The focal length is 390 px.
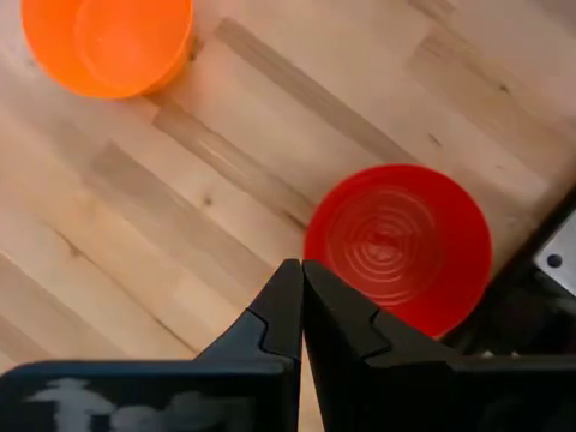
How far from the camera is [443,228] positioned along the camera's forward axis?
29.0 centimetres

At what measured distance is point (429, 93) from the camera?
0.293m

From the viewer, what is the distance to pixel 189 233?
311 millimetres

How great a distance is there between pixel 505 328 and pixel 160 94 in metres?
0.301

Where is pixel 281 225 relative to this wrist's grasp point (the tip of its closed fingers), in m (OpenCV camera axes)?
(-0.011, -0.011, 0.198)

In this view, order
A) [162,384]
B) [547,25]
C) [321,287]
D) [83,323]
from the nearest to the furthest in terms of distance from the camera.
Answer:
[162,384]
[321,287]
[547,25]
[83,323]

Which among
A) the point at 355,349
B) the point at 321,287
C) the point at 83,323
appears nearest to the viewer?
the point at 355,349

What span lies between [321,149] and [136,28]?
0.558 ft

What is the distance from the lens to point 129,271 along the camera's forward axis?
1.039 feet

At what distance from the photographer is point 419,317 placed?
0.283 meters

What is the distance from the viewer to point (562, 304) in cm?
22.7

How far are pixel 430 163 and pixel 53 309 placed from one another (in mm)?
328

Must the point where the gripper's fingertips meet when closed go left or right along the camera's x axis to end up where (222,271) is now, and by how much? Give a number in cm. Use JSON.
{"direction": "left", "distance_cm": 5.9}

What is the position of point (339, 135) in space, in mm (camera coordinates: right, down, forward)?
(38, -61, 299)

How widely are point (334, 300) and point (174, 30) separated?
0.927 ft

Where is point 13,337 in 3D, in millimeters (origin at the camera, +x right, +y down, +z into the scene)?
(-237, 105, 328)

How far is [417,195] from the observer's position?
0.289m

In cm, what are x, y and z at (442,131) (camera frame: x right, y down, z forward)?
(11.4, -6.3, 29.6)

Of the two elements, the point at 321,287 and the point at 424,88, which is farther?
the point at 424,88

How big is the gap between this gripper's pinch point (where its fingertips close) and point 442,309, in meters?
0.199

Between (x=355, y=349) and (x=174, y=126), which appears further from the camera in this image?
(x=174, y=126)

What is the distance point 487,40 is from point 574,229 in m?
0.147

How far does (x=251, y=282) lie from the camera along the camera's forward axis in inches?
12.33

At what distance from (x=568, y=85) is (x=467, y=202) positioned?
0.390ft

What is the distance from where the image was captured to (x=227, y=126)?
0.988ft

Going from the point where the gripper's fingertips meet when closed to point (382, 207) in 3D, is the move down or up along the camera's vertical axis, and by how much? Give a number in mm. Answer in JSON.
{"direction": "up", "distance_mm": 25}
